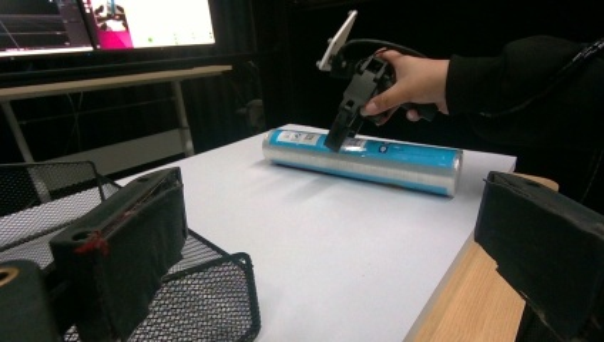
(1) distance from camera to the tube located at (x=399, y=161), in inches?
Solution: 16.0 inches, roughly.
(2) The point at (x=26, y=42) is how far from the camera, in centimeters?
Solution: Maybe 133.4 centimeters.
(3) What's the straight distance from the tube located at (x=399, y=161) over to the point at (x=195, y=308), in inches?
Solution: The distance is about 12.2 inches.
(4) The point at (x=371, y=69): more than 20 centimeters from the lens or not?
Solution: yes
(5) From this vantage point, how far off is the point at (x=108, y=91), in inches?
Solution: I'd estimate 67.0 inches.
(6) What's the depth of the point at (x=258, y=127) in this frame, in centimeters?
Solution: The camera is 207.2 centimeters from the point at (x=258, y=127).
